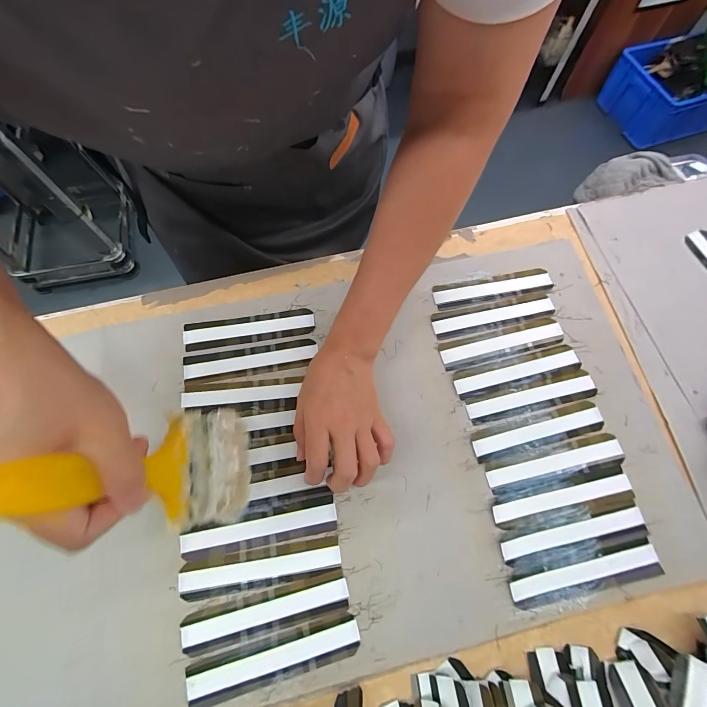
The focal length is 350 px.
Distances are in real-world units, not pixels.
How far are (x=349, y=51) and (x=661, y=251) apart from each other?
1.539ft

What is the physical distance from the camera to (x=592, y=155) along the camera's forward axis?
1538 mm

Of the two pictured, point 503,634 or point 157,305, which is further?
point 157,305

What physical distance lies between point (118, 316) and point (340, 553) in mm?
346

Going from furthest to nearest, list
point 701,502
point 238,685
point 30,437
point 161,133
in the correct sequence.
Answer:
point 701,502
point 238,685
point 161,133
point 30,437

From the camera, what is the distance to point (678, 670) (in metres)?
0.281

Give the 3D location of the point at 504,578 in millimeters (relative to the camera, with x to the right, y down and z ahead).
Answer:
(136, 202, 314)

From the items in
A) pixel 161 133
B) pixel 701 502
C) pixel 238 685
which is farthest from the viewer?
pixel 701 502

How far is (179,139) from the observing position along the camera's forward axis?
23.6cm

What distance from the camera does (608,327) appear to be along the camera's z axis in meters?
0.395

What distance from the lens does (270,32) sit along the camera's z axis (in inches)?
6.96

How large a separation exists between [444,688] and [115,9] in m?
0.460

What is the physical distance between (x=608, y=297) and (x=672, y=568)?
278 mm

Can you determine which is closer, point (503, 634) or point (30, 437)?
point (30, 437)

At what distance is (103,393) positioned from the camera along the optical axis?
200 mm

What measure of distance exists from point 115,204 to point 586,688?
152.8 cm

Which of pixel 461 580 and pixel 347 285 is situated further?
pixel 347 285

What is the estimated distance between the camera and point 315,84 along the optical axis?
0.220 metres

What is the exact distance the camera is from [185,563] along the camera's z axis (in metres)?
0.314

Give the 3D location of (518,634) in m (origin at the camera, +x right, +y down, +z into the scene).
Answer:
(0.144, 0.245, 0.303)

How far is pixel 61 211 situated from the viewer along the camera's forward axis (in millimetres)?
955

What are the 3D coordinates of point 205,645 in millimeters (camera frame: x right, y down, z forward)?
(-124, 244, 291)

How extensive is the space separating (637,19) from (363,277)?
1.845 meters
